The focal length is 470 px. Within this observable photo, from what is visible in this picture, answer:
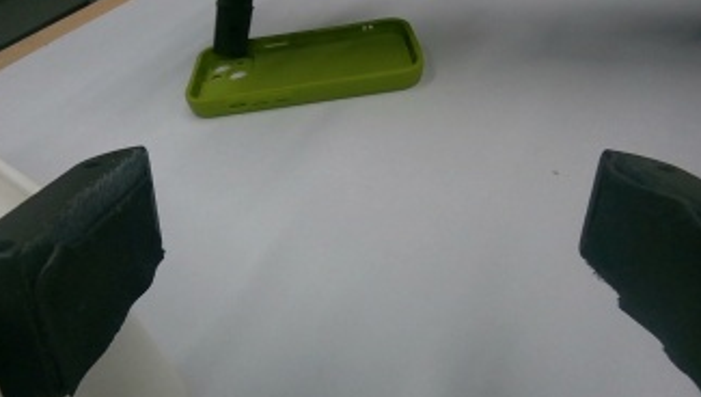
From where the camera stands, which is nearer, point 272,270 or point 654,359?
point 654,359

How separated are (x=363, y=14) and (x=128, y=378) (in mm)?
326

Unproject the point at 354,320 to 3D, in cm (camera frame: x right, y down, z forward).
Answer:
(0.2, 4.8, 18.5)

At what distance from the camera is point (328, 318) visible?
187 mm

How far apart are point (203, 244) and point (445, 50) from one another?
208 millimetres

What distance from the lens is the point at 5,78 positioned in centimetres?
37.5

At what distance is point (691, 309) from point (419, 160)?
17.9 centimetres

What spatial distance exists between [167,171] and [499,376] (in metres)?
0.20

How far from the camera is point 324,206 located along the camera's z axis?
0.758 feet

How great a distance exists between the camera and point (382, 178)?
0.787ft

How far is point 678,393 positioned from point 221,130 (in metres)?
0.25

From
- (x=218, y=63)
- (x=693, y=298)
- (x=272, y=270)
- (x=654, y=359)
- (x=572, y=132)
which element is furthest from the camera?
(x=218, y=63)

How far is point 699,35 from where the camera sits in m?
0.30

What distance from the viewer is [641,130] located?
0.795ft

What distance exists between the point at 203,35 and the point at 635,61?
12.49 inches

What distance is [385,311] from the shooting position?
18.6 cm

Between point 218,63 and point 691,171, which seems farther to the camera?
point 218,63

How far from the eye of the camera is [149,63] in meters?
0.36

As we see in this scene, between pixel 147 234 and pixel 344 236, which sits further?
pixel 344 236

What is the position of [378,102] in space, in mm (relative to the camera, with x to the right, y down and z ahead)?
(17, -59, 287)

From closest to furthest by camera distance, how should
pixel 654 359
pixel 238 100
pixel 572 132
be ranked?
1. pixel 654 359
2. pixel 572 132
3. pixel 238 100

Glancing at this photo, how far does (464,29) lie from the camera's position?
339 millimetres

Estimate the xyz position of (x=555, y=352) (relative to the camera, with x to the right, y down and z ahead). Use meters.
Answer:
(0.072, 0.054, 0.167)
